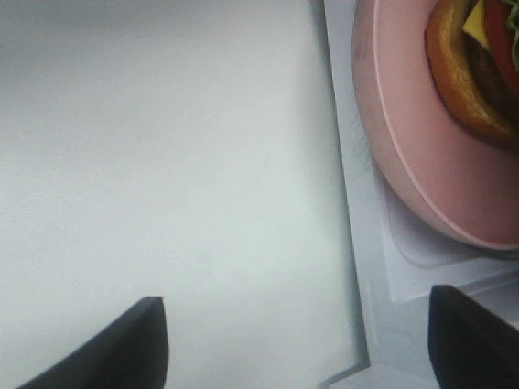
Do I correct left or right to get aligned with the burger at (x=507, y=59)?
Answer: right
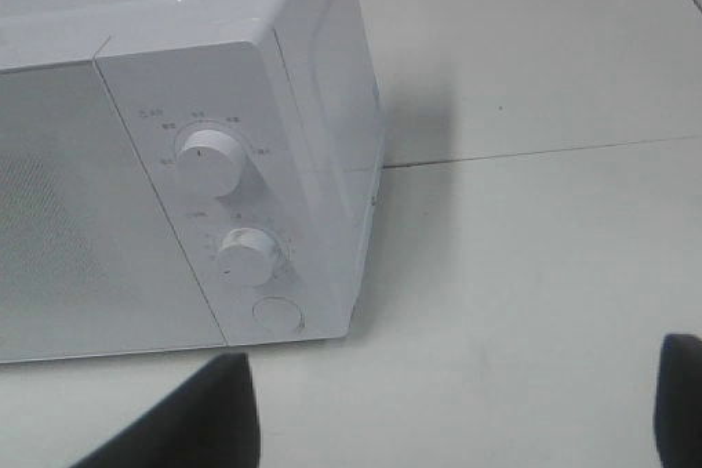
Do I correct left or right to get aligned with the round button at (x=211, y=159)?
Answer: left
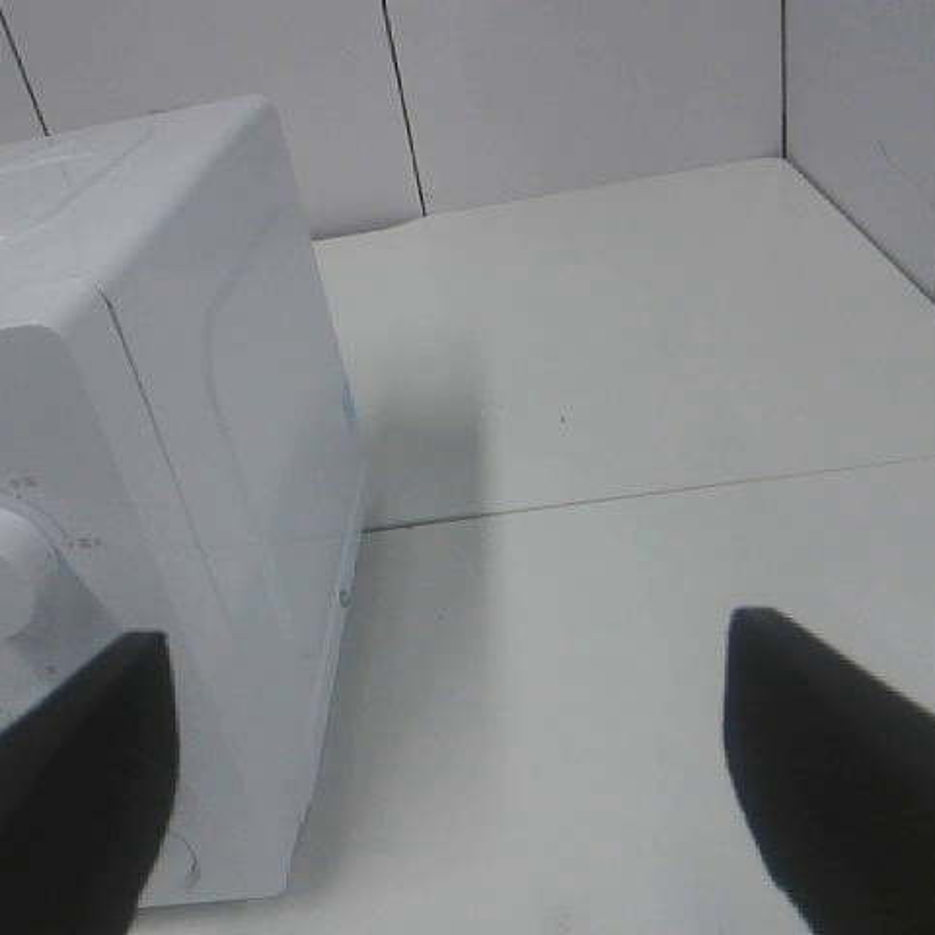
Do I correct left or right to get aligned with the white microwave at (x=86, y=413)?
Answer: left
